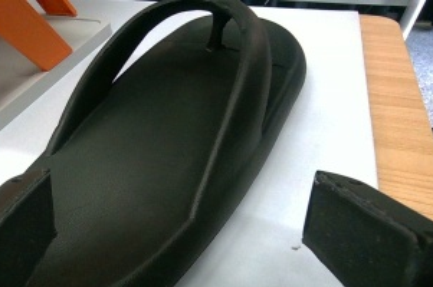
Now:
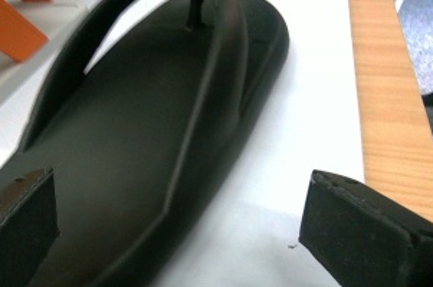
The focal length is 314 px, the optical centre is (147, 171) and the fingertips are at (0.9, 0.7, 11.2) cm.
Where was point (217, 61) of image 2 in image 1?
[245, 79]
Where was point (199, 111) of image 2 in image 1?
[227, 124]
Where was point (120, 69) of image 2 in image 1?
[143, 83]
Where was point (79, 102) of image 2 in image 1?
[105, 111]
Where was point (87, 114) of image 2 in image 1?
[112, 122]
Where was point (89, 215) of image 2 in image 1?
[114, 219]
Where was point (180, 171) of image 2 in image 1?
[207, 181]
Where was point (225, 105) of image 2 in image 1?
[250, 122]
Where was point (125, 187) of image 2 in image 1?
[150, 194]
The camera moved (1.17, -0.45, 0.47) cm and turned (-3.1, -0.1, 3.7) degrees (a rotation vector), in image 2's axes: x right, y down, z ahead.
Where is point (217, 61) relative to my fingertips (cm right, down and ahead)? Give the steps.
In image 1: (245, 79)
Lens distortion: small
Without the rotation = (245, 79) rotated by (3.1, 0.1, -3.7) degrees = (241, 54)
Shift in x = 241 - 217 = 24 px
Pixels from centre = 241 - 147 = 94 px
Depth = (focal length × move right - pixels from centre × move ahead) / shift = (314 × 1.17 - 94 × 0.47) / 24 = (367.38 - 44.18) / 24 = 323.2 / 24 = 13.5 cm
Right of the camera = (x - centre x) × depth / focal length = (217 - 147) × 13.5 / 314 = 3.0 cm
Down from the camera = (y - centre y) × depth / focal length = (61 - 171) × 13.5 / 314 = -4.7 cm
From the fingertips = (right, down, depth) - fingertips = (3.0, -4.7, 13.5) - (0.9, 0.7, 11.2) = (2.1, -5.4, 2.3) cm
Is that point where the fingertips would close? no
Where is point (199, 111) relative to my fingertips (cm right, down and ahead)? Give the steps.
In image 1: (227, 124)
Lens distortion: small
Without the rotation = (227, 124) rotated by (3.1, 0.1, -3.7) degrees = (225, 101)
Shift in x = 225 - 199 = 26 px
Pixels from centre = 225 - 147 = 78 px
Depth = (focal length × move right - pixels from centre × move ahead) / shift = (314 × 1.17 - 78 × 0.47) / 26 = (367.38 - 36.66) / 26 = 330.72 / 26 = 12.7 cm
Right of the camera = (x - centre x) × depth / focal length = (199 - 147) × 12.7 / 314 = 2.1 cm
Down from the camera = (y - centre y) × depth / focal length = (111 - 171) × 12.7 / 314 = -2.4 cm
From the fingertips = (right, down, depth) - fingertips = (2.1, -2.4, 12.7) - (0.9, 0.7, 11.2) = (1.2, -3.1, 1.5) cm
Is that point where the fingertips would close? no
